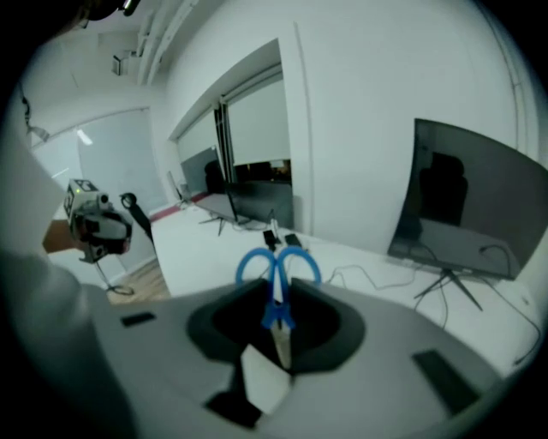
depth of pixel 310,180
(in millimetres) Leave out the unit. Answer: 579
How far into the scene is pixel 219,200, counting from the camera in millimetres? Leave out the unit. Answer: 637
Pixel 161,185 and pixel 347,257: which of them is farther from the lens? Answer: pixel 161,185
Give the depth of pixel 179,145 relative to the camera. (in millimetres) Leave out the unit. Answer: 1668
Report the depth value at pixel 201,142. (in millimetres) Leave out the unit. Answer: 1248
